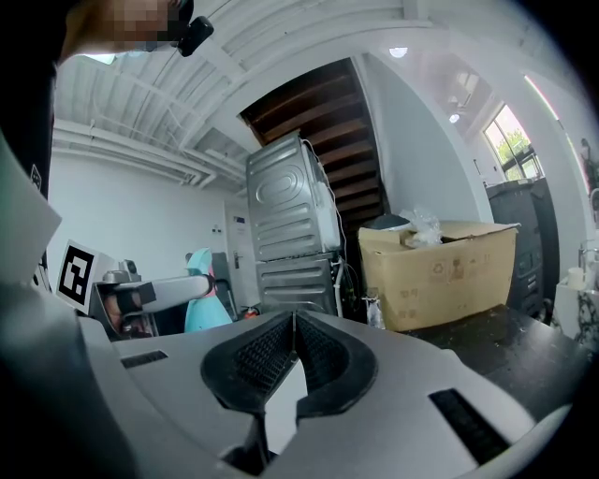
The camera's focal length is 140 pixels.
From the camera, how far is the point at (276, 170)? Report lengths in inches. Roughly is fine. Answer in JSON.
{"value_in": 34}
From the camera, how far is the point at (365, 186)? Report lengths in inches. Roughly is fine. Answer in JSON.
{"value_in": 71}
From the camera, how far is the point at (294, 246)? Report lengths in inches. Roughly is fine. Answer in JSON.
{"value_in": 31}
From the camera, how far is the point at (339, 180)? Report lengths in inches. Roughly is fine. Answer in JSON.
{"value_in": 69}
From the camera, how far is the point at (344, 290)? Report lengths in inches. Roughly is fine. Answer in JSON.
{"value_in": 32}
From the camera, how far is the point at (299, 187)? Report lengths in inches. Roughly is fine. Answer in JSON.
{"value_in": 31}
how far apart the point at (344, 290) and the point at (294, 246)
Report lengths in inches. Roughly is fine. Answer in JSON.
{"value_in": 16}
